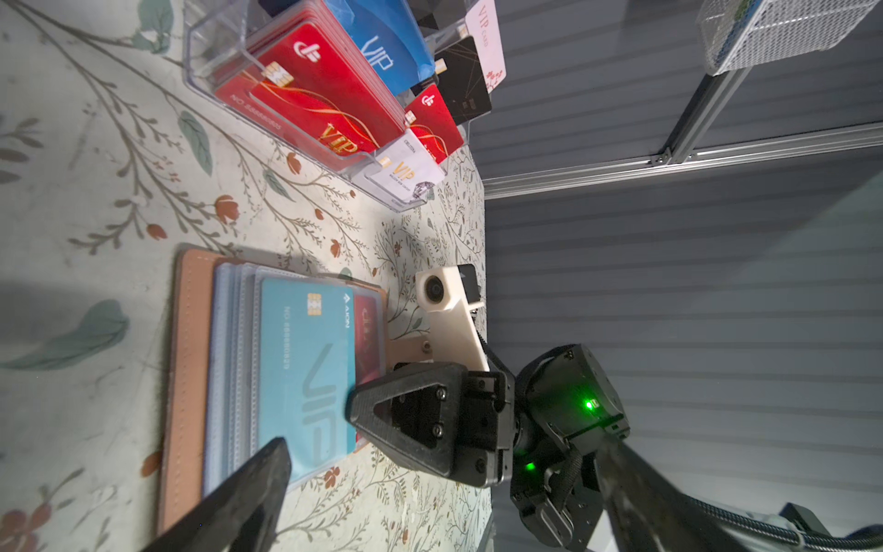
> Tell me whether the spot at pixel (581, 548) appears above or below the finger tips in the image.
below
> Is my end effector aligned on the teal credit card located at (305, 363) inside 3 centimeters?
no
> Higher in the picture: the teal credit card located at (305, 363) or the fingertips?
the teal credit card located at (305, 363)
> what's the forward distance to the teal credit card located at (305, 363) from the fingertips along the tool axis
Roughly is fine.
6 centimeters
